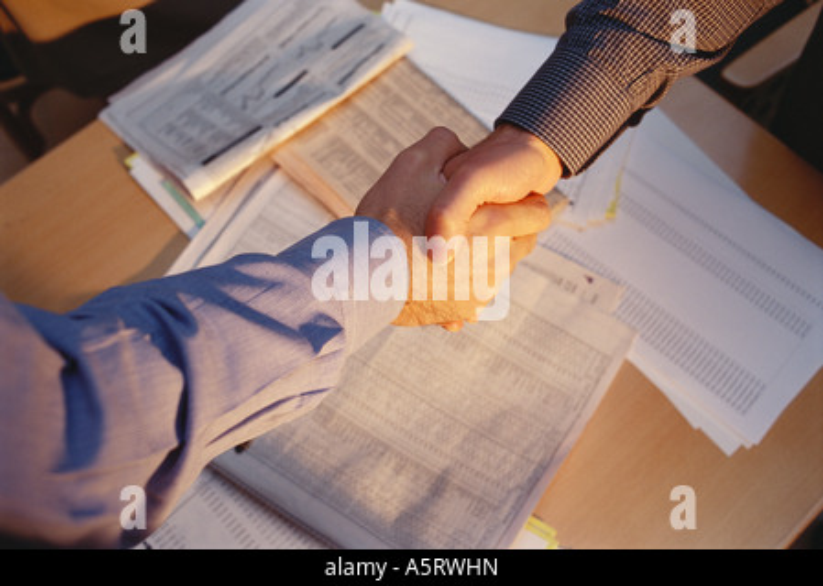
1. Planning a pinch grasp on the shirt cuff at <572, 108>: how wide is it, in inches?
~3.5 in.
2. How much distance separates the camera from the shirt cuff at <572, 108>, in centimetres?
~60.6 cm.
